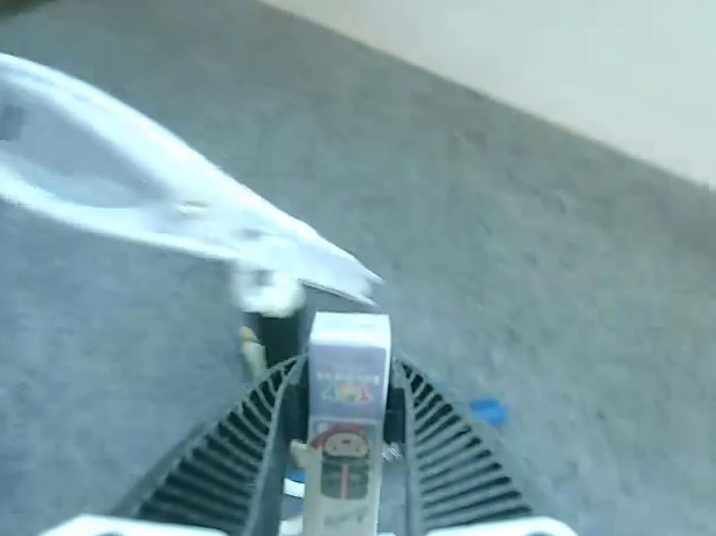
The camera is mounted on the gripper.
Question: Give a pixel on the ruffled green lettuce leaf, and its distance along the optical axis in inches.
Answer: Can't see any ruffled green lettuce leaf.

